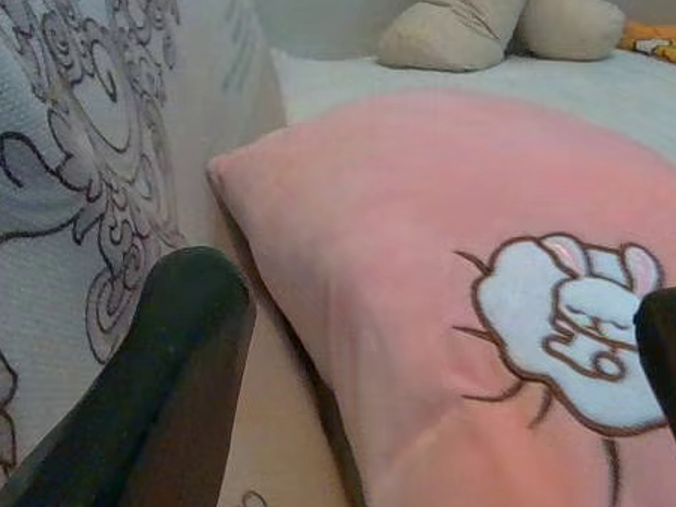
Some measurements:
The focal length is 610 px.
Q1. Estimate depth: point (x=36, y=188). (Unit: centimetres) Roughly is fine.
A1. Measured from the camera, point (x=36, y=188) is 16 centimetres away.

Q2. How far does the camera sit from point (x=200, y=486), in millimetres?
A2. The estimated depth of point (x=200, y=486) from the camera is 80 millimetres.

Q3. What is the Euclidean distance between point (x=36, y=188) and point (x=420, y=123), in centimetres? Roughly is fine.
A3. Point (x=420, y=123) lies at a distance from point (x=36, y=188) of about 23 centimetres.

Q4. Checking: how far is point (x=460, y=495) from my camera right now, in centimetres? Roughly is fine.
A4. The camera sees point (x=460, y=495) at a depth of 18 centimetres.

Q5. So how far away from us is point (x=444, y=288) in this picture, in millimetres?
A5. From where the picture was taken, point (x=444, y=288) is about 225 millimetres away.

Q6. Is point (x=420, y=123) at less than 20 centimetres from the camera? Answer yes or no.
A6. no

